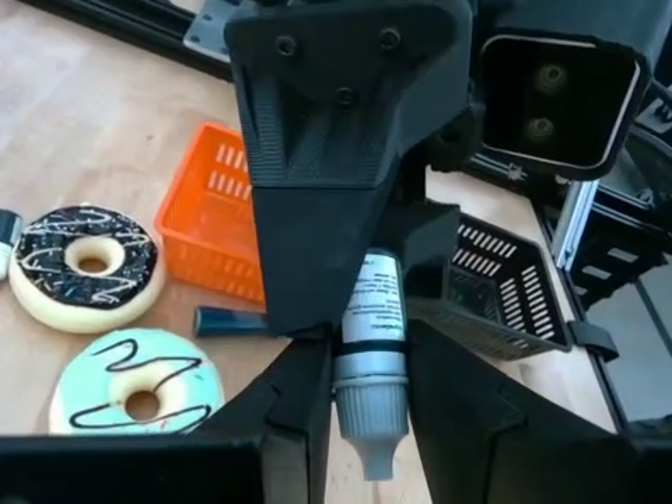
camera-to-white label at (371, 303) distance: 4.0 inches
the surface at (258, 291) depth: 11.7 inches
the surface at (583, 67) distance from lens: 5.0 inches
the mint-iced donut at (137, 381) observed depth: 9.0 inches
